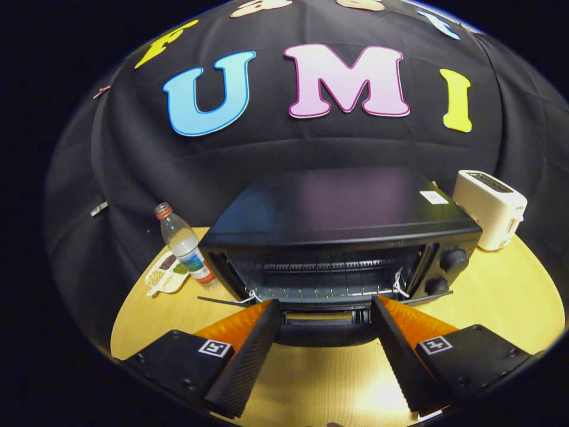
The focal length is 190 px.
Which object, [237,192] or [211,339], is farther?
[237,192]

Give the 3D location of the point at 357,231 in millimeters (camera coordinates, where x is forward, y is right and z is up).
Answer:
(160, 64, -18)

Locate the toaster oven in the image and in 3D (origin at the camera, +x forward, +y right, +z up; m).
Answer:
(340, 237), at (0.156, 0.047, -0.024)

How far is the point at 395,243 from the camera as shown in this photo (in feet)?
0.471

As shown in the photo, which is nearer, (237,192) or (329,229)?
(329,229)

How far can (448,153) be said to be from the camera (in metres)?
0.405

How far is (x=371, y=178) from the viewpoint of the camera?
26.4 centimetres

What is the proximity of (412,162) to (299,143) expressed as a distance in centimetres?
33.9

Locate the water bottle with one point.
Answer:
[185, 242]

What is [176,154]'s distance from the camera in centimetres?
55.7

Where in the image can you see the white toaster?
[491, 207]

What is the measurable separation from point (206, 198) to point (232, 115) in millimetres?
325

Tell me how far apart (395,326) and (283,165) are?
514mm

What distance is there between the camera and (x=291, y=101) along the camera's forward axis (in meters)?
0.435

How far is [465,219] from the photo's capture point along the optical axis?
13.7 cm

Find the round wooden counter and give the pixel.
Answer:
(500, 296)

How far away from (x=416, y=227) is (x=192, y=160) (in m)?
0.643

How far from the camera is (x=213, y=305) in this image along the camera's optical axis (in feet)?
1.016

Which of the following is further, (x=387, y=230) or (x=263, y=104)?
(x=263, y=104)

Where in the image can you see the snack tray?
[166, 274]

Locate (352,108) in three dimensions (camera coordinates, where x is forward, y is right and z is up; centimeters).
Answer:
(41.0, 16.1, 32.2)

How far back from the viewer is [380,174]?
0.276m
